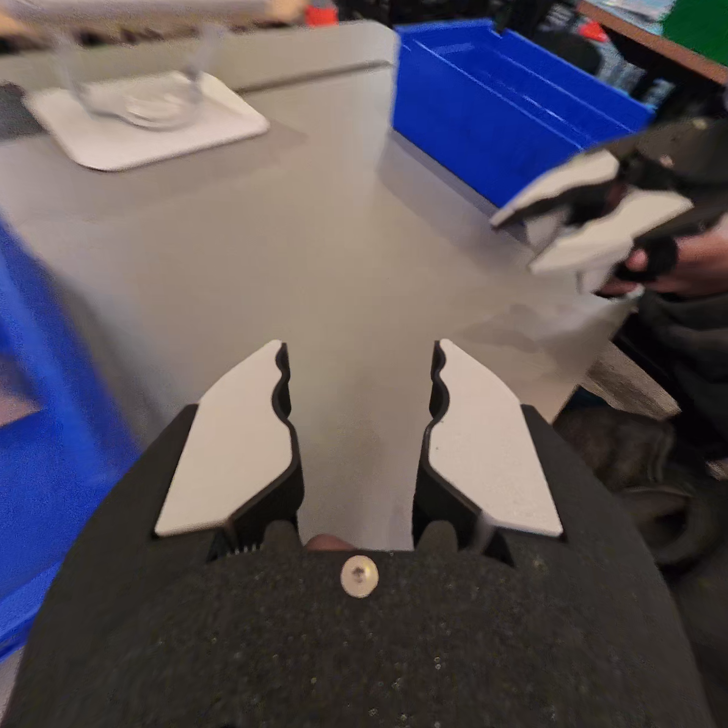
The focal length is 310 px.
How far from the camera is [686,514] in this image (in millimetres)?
262

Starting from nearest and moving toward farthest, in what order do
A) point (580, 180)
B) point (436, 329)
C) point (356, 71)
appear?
1. point (580, 180)
2. point (436, 329)
3. point (356, 71)

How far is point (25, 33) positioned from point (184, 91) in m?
0.215

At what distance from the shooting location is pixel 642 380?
1.263 meters

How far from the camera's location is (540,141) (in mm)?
333

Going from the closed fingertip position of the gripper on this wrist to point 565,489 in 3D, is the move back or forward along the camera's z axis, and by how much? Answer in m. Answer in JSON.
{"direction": "back", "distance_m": 0.077}

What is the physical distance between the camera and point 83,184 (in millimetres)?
312

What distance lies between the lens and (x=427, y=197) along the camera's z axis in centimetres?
40.0

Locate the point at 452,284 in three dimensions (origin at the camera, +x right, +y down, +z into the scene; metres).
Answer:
(0.097, -0.087, 0.334)

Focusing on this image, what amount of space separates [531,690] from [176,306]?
305 mm

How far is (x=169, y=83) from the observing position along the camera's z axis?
0.410m

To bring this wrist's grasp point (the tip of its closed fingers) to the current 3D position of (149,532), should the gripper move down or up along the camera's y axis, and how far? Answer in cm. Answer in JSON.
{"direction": "down", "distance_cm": 4.2}

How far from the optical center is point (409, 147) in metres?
0.452

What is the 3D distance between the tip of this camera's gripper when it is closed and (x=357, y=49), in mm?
739

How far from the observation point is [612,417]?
0.363 meters

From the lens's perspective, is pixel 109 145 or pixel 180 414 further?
pixel 109 145

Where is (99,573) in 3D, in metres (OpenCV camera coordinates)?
(-0.046, 0.036, 0.053)

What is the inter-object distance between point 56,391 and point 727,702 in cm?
38.0

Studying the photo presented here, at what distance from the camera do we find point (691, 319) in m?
0.302

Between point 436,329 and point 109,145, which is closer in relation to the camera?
point 436,329

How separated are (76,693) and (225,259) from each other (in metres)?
0.312

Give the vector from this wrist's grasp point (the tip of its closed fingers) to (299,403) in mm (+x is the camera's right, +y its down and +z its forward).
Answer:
(-50, 41, 100)

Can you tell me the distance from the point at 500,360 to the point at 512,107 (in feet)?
0.921

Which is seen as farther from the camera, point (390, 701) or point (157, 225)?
point (157, 225)

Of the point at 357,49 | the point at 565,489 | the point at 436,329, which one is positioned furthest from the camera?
the point at 357,49

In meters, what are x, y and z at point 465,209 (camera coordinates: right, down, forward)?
(0.133, -0.203, 0.402)

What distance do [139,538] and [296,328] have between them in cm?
22.7
